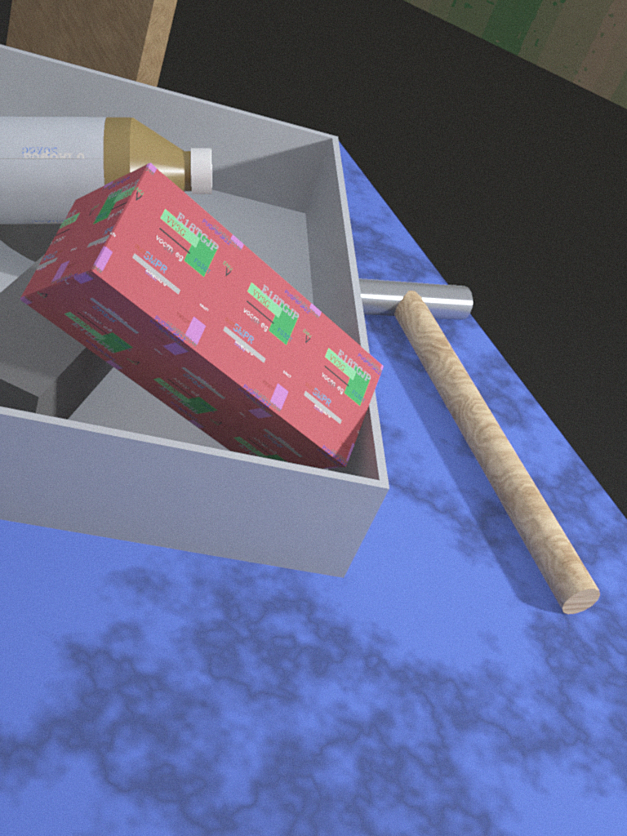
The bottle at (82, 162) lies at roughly 67.3 cm from the camera.
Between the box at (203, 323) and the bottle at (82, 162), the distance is 19.1 cm.
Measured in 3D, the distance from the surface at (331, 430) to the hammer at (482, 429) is 16.6 cm.
